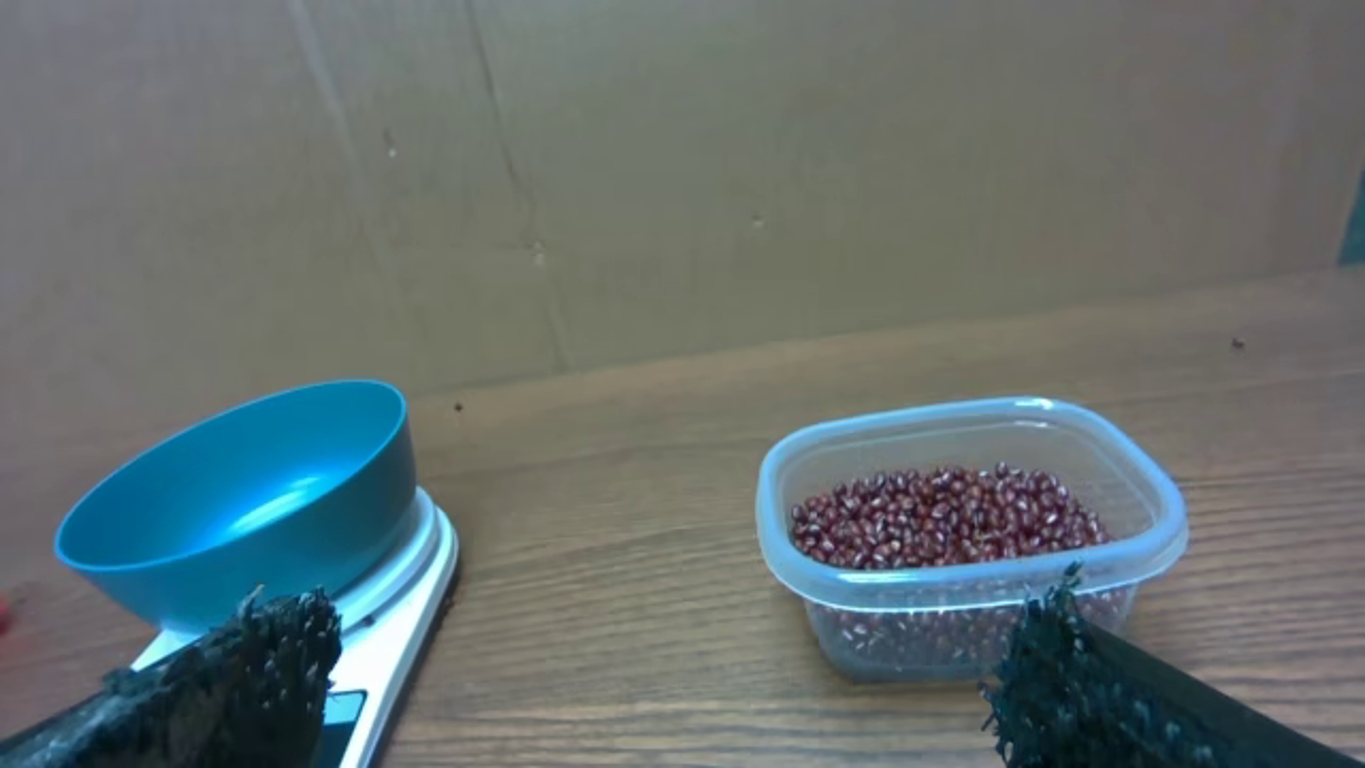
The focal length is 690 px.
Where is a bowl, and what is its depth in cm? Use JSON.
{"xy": [907, 621], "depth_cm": 25.4}
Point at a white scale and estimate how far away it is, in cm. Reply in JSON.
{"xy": [391, 600], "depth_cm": 35.5}
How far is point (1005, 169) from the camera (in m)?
0.549
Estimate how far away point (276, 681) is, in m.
0.082
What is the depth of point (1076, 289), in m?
0.589
